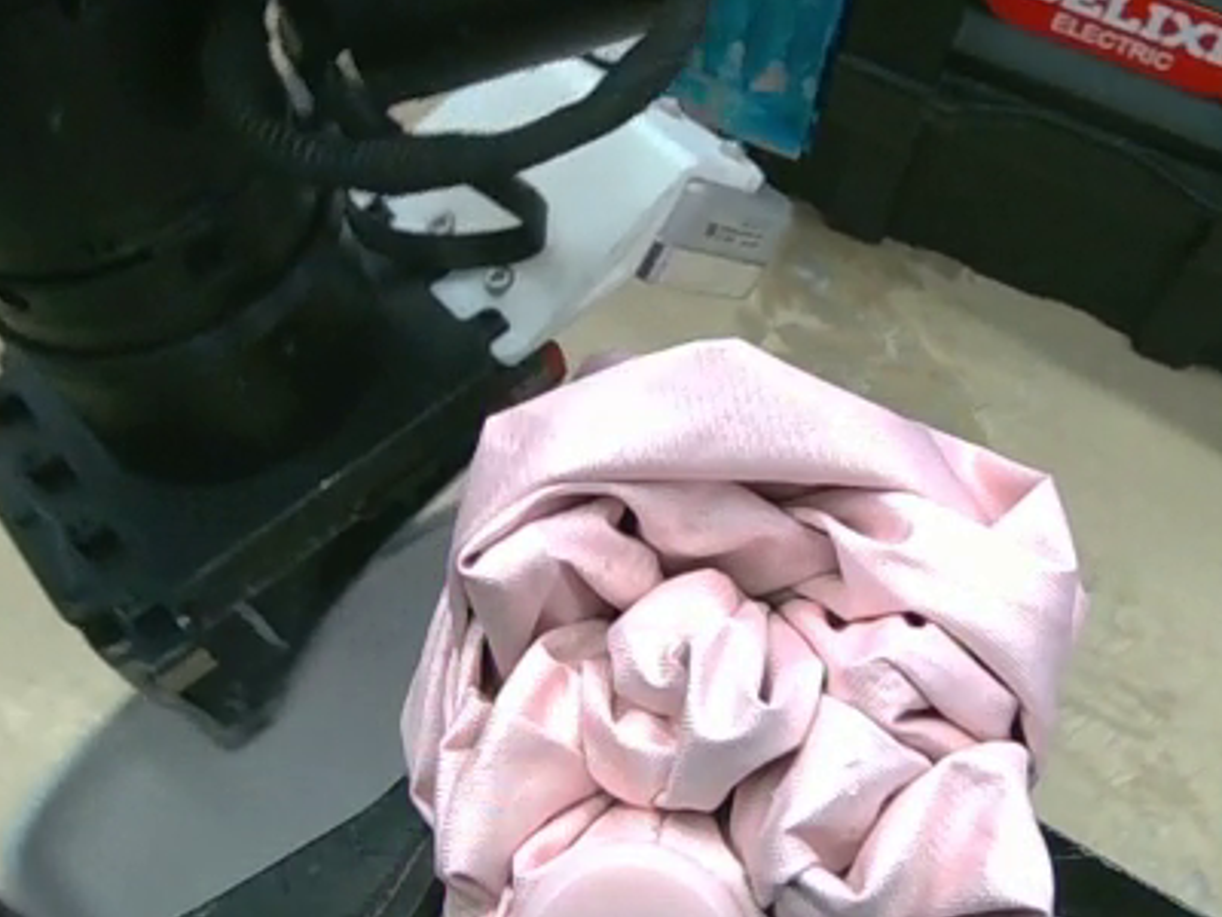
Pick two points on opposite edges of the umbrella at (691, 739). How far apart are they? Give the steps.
True size ~ 4.6 cm
Endpoints: (403, 713), (1036, 771)
Size in pixels = sqrt((1036 - 403)**2 + (771 - 713)**2) = 636 px
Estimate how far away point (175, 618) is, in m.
0.230
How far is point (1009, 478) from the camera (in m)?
0.098
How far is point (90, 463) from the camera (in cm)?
23.7
